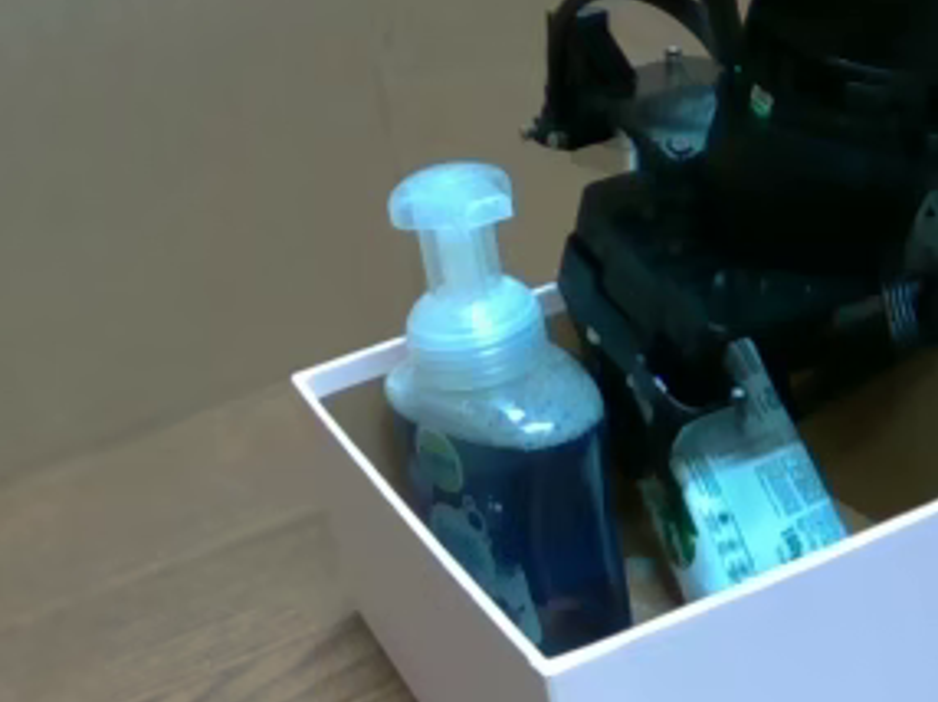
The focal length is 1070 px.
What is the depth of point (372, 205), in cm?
60.7
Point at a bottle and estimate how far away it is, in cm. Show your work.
Pixel: (493, 398)
Opposite edges: (402, 430), (594, 386)
Apparent span = sqrt((594 - 402)^2 + (430 - 386)^2) = 197 px
True span ≈ 5.7 cm
Distance = focal length * true span / apparent span = 1070 * 5.7 / 197 = 31.0 cm
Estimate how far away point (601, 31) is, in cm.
32.2
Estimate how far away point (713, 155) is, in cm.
27.4
